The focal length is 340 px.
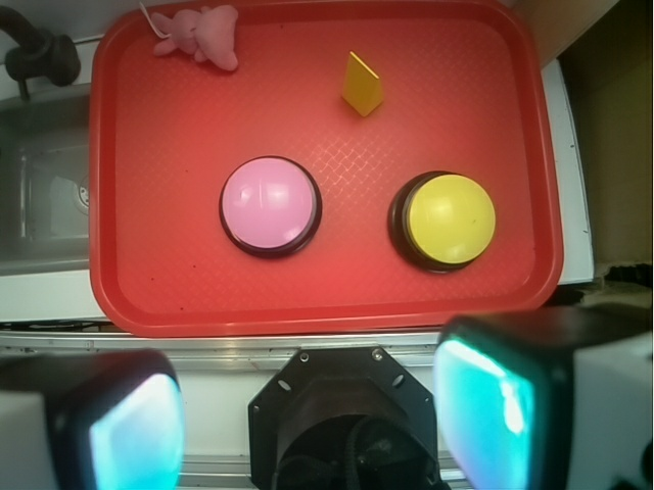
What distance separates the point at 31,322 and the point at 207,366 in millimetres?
191

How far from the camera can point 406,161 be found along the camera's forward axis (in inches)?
12.56

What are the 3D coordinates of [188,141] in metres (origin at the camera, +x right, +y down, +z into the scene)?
(-0.118, -0.105, 0.321)

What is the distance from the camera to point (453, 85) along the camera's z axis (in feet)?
1.066

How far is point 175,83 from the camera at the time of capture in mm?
325

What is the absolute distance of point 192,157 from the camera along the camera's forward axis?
1.049ft

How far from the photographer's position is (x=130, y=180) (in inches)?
12.55

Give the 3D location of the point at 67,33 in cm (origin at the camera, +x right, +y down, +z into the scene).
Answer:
(-26.1, -23.3, 32.9)

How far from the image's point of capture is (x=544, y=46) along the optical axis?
297 mm

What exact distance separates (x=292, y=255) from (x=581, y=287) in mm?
286

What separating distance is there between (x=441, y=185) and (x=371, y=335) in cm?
14.4

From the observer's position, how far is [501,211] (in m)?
0.315

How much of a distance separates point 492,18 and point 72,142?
0.446 meters

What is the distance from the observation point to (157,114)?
12.71 inches

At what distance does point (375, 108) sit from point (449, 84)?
0.261 feet

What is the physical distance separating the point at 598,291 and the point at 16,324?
0.591 meters

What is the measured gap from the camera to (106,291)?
0.996 feet

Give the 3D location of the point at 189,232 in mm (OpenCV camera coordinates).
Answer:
(-114, -17, 315)
